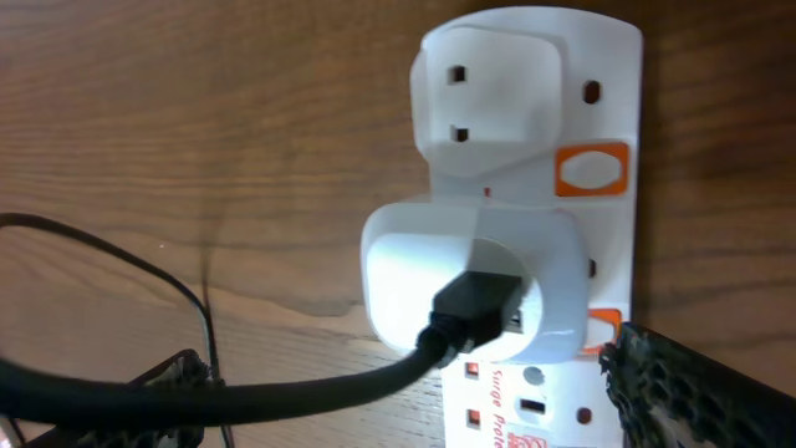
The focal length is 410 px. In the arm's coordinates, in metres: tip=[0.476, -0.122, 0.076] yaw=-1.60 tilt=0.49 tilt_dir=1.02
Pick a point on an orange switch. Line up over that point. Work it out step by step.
Orange switch: at (592, 169)
Where the gripper would land: (435, 321)
Gap right in the image: about 0.039 m
Gap up in the image: about 0.045 m
Image right, in the arm's axes = (cos(yaw), sin(yaw)) = (cos(-1.60), sin(-1.60)) = (-0.029, -1.000)
Image up, in the arm's axes = (-sin(yaw), cos(yaw)) = (1.000, -0.029)
Move = gap right * image right + gap up * image up = 0.039 * (-0.029, -1.000) + 0.045 * (1.000, -0.029) = (0.044, -0.040) m
New position = tip + move = (0.476, -0.122) + (0.044, -0.040) = (0.520, -0.162) m
Length of the move = sqrt(0.044^2 + (-0.040)^2) = 0.059 m
Lined up already (within 0.02 m)? 0.059 >= 0.02, so no
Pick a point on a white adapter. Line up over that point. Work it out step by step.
White adapter: at (479, 268)
Where the gripper would land: (435, 321)
Gap right in the image: about 0.012 m
Gap up in the image: about 0.020 m
Image right, in the arm's axes = (cos(yaw), sin(yaw)) = (cos(-1.60), sin(-1.60)) = (-0.029, -1.000)
Image up, in the arm's axes = (-sin(yaw), cos(yaw)) = (1.000, -0.029)
Move = gap right * image right + gap up * image up = 0.012 * (-0.029, -1.000) + 0.020 * (1.000, -0.029) = (0.020, -0.013) m
New position = tip + move = (0.476, -0.122) + (0.020, -0.013) = (0.496, -0.135) m
Length of the move = sqrt(0.020^2 + (-0.013)^2) = 0.024 m
Lined up already (within 0.02 m)? 0.024 >= 0.02, so no
